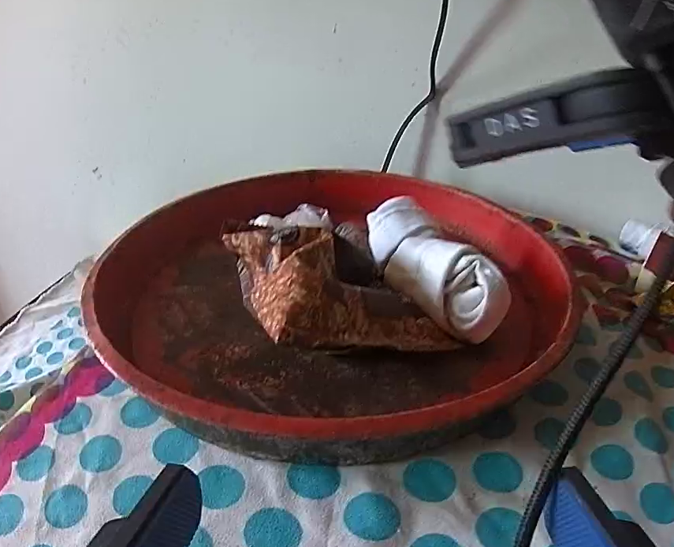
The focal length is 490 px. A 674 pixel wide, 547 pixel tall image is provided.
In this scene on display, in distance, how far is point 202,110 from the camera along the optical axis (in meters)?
0.56

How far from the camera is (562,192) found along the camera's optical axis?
1.469ft

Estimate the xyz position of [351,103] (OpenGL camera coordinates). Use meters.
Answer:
(0.013, 0.180, -0.490)

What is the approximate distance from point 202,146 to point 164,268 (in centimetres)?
25.8

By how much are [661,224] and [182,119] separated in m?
0.56

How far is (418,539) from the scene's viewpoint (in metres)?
0.18

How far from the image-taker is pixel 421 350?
0.840 feet

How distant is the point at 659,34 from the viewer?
4.03 inches

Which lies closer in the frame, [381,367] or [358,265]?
[381,367]

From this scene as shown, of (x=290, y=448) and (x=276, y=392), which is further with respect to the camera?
(x=276, y=392)

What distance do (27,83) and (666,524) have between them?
92.3cm

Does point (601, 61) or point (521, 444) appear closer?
point (521, 444)

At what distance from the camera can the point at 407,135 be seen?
484mm

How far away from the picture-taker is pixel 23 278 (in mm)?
881

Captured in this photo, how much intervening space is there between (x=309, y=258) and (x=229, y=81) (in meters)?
0.36

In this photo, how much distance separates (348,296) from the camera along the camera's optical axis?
0.811ft

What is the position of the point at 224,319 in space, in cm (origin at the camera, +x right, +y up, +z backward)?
(-7.5, -3.0, -31.6)
